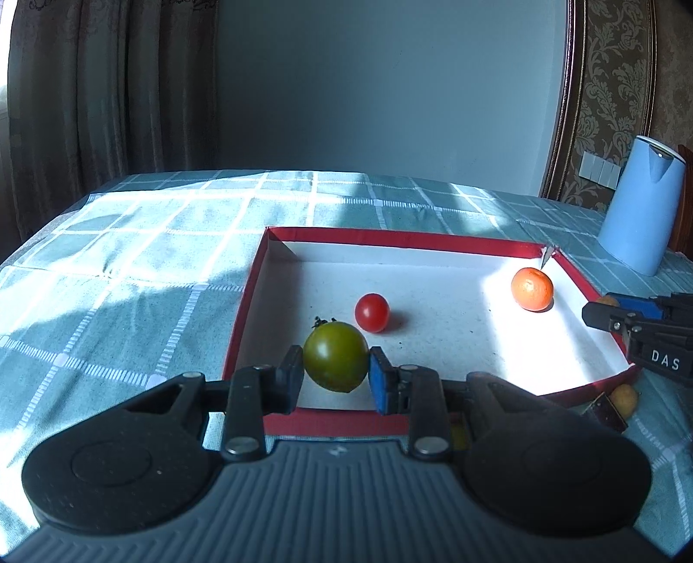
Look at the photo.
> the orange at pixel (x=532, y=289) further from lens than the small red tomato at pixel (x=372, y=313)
yes
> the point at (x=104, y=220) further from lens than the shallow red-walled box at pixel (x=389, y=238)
yes
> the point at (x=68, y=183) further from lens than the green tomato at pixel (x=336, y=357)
yes
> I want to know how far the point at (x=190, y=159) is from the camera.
106.7 centimeters
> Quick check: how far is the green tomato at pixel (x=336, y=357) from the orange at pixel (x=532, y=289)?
21.9 centimeters
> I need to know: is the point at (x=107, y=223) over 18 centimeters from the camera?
yes
